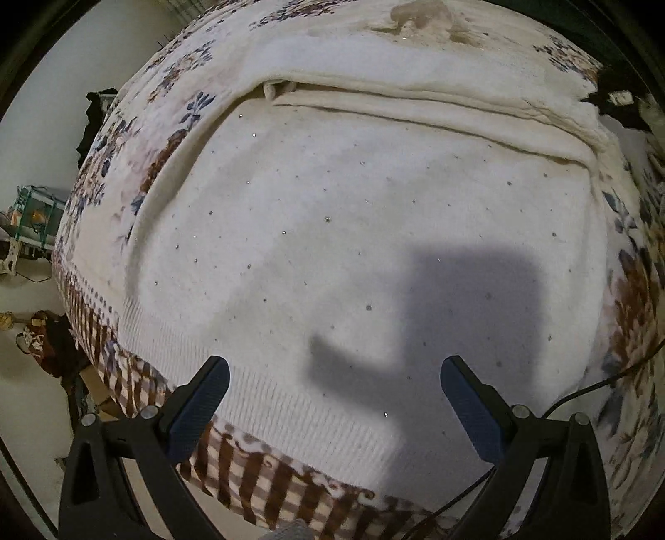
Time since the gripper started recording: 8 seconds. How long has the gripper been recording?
8 seconds
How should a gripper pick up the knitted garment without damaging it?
Pinch it gently, without snagging the knit.
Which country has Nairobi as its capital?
Kenya
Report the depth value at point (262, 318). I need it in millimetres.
182 millimeters
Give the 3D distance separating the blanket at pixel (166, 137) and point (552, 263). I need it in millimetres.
494 millimeters
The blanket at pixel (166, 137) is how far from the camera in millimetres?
283 millimeters
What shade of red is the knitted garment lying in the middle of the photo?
It isn't red; it's white.
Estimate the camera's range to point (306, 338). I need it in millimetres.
173 millimeters
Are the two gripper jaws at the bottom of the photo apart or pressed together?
Apart
